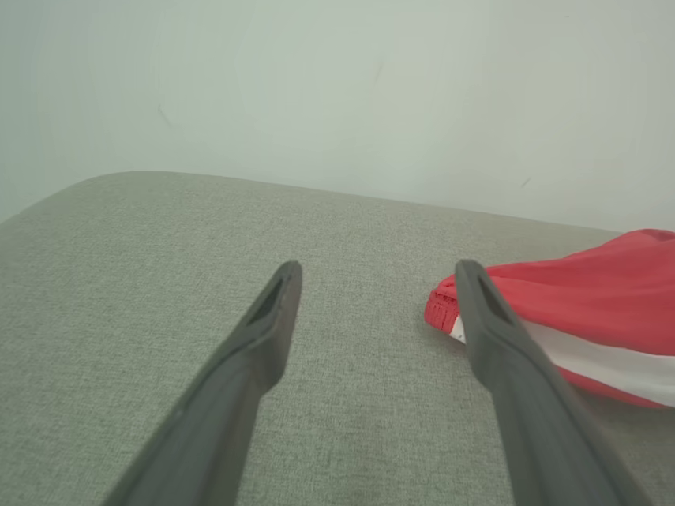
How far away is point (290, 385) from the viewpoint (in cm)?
21.7

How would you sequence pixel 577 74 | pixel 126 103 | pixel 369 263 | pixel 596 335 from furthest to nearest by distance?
pixel 126 103 > pixel 577 74 > pixel 369 263 > pixel 596 335

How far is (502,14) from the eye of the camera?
50.9 centimetres

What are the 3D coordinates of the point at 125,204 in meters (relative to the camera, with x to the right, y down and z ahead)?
(-0.205, -0.047, 0.393)

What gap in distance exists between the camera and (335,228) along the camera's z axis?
0.37 metres

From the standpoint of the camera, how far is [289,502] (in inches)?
6.72

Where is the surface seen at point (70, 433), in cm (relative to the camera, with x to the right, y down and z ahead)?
(-13.0, 8.8, 19.2)

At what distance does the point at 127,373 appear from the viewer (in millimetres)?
221

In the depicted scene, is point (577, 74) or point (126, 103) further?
point (126, 103)

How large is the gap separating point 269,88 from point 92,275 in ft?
1.32

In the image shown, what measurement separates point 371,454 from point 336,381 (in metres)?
0.04

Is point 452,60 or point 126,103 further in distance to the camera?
point 126,103

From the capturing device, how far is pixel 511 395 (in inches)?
2.66

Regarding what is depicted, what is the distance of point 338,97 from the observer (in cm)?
58.3

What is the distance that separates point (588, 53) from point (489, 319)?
62.6cm

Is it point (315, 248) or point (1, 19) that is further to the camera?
point (1, 19)

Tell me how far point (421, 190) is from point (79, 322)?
1.690ft

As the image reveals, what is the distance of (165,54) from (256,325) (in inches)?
24.38

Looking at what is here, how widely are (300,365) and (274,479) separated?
64 mm

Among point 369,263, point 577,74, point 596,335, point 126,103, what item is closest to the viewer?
point 596,335

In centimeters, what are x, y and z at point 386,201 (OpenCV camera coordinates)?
(5.9, -6.1, 45.3)

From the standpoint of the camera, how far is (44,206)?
1.293ft

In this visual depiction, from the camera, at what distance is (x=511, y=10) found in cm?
50.6
